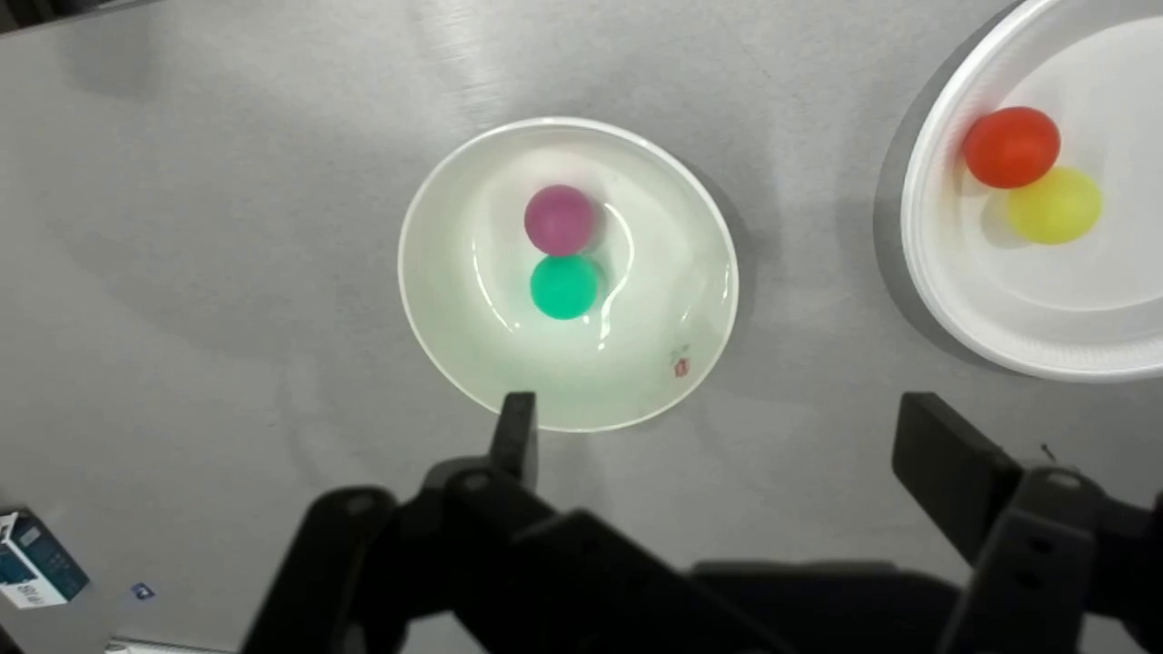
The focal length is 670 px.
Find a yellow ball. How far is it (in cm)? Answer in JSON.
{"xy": [1056, 205], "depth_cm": 33.4}
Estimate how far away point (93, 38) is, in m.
0.392
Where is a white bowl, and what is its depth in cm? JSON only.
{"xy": [611, 364], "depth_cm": 40.6}
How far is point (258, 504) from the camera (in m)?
0.559
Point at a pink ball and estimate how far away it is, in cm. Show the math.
Pixel: (559, 212)
Edges: (555, 255), (563, 185)
Size in the image = sqrt((563 - 555)**2 + (255 - 185)**2) = 70 px
Physical size ~ 3.9 cm
Distance from the camera = focal length * physical size / size in the image = 670 * 3.9 / 70 = 37.3 cm
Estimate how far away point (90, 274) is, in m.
0.469
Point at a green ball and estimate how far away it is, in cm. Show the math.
Pixel: (563, 282)
Edges: (531, 287), (598, 287)
Size in the image = 598 - 531 = 67 px
Physical size ~ 3.8 cm
Distance from the camera = focal length * physical size / size in the image = 670 * 3.8 / 67 = 38.0 cm
